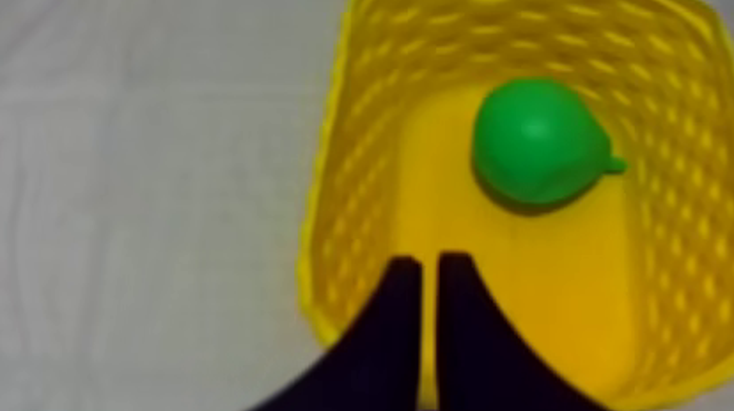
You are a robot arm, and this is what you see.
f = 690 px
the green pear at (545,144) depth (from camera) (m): 0.33
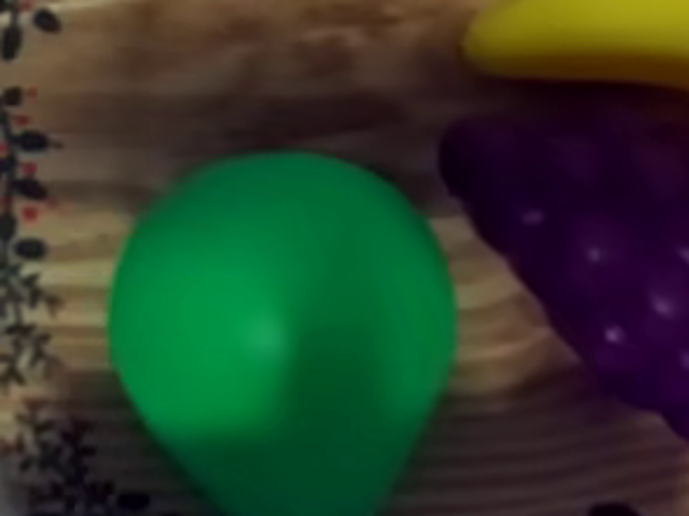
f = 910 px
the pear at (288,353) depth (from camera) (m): 0.14
